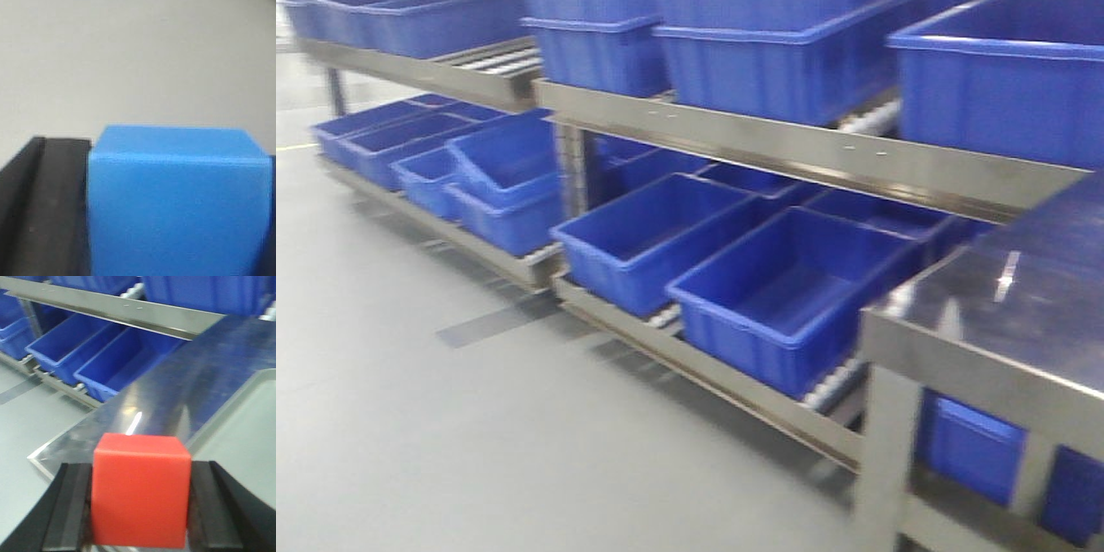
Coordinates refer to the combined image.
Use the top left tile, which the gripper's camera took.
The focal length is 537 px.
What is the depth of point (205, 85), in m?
1.42
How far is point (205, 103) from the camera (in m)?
1.38
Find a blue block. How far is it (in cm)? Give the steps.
Location: (178, 252)
Edge pixels: (89, 230), (267, 234)
Size in pixels = √((267 − 89)² + (234 − 230)²) = 178 px
True size ≈ 3.6 cm
Depth = focal length × true size / size in pixels = 537 × 3.6 / 178 = 10.9 cm
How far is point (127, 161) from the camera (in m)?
0.11
